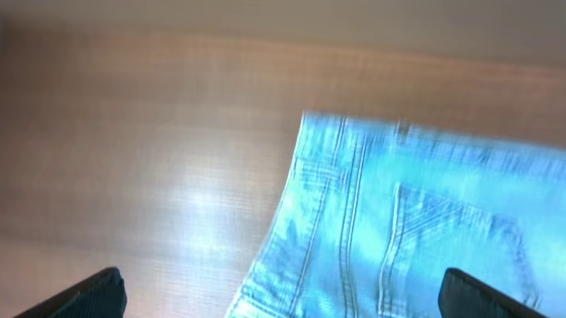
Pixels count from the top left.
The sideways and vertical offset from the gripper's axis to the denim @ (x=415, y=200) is 4.8 in right and 3.4 in down.
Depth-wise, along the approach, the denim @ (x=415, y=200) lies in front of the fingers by 7.5 in.
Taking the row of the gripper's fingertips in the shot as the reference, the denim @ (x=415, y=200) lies above it.
